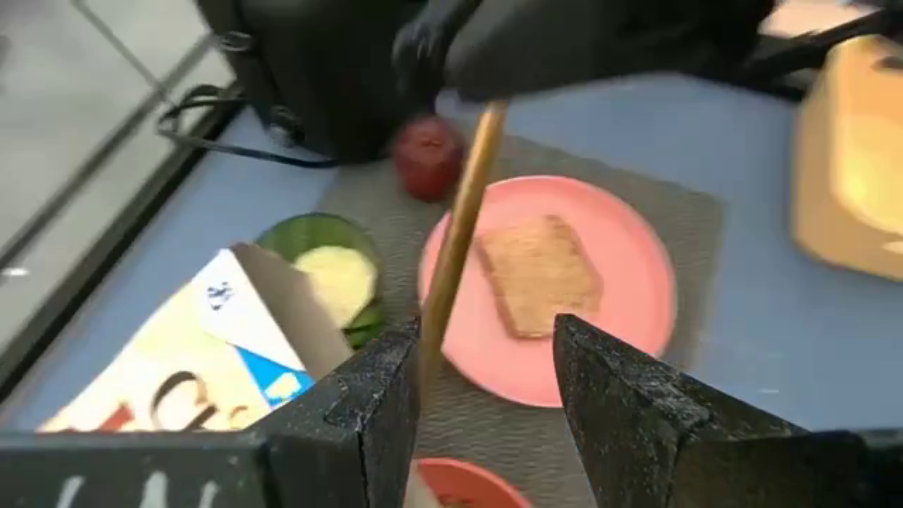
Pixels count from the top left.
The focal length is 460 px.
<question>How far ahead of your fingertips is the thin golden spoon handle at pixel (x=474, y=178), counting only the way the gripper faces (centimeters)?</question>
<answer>approx. 1.2 cm</answer>
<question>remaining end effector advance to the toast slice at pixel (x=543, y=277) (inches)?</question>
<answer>approx. 10.0 in</answer>
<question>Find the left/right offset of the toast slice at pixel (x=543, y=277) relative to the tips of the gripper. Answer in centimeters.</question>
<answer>6.2 cm to the right</answer>
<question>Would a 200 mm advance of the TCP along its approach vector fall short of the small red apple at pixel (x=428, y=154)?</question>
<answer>yes</answer>
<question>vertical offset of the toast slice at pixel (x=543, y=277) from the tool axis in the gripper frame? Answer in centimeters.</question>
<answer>8.9 cm down</answer>
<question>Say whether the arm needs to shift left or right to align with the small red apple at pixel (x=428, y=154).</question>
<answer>left</answer>
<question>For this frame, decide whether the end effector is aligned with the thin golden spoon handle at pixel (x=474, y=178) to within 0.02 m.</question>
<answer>no</answer>
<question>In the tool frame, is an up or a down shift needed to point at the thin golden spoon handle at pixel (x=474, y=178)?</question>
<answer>up</answer>
